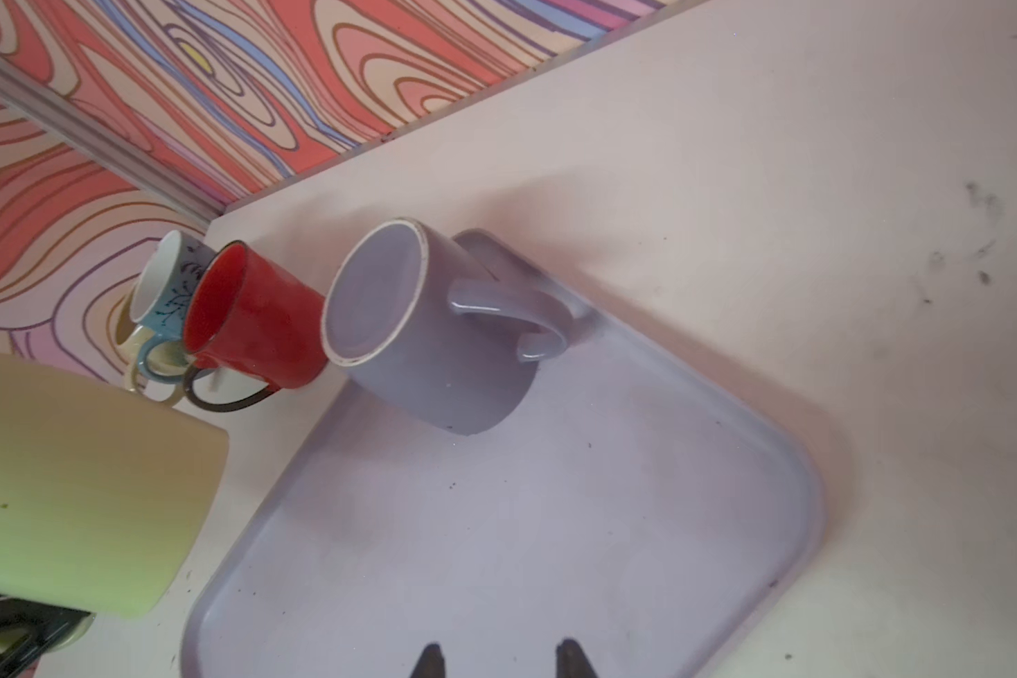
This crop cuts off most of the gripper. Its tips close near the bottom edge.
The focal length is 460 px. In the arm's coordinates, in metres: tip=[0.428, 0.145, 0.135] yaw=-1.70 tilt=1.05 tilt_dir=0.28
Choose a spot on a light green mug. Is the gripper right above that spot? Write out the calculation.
Light green mug: pixel (36, 484)
Going straight down, the gripper lands at: (657, 653)
Error right in the image ≈ -0.159 m
Error up in the image ≈ 0.051 m
Image right, in the arm's axes = (cos(yaw), sin(yaw)) = (cos(-1.70), sin(-1.70)) = (-0.129, -0.992)
Image up, in the arm's axes = (-sin(yaw), cos(yaw)) = (0.992, -0.129)
Move = error right · image right + error up · image up = -0.159 · (-0.129, -0.992) + 0.051 · (0.992, -0.129) = (0.071, 0.151) m
New position = tip + move = (0.428, 0.145) + (0.071, 0.151) = (0.499, 0.296) m
Length of the move = √(0.071² + 0.151²) = 0.167 m
Lined up (within 0.02 m)? 0.167 ≥ 0.02, so no
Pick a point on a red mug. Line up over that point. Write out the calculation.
Red mug: pixel (253, 314)
Going straight down, the gripper lands at: (657, 653)
Error right in the image ≈ -0.235 m
Error up in the image ≈ 0.203 m
Image right, in the arm's axes = (cos(yaw), sin(yaw)) = (cos(-1.70), sin(-1.70)) = (-0.129, -0.992)
Image up, in the arm's axes = (-sin(yaw), cos(yaw)) = (0.992, -0.129)
Move = error right · image right + error up · image up = -0.235 · (-0.129, -0.992) + 0.203 · (0.992, -0.129) = (0.232, 0.207) m
New position = tip + move = (0.428, 0.145) + (0.232, 0.207) = (0.660, 0.352) m
Length of the move = √(0.232² + 0.207²) = 0.311 m
Lined up before the move (within 0.02 m)? 0.311 ≥ 0.02, so no
